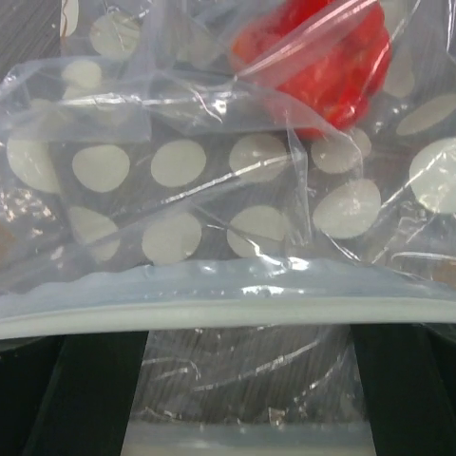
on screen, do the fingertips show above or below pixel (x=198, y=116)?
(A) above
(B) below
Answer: B
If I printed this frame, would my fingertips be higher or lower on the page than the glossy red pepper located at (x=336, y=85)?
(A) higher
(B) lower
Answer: B
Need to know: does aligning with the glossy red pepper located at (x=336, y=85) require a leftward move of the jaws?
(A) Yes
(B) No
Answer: B
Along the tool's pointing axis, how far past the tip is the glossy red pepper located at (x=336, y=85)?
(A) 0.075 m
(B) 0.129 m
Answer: A
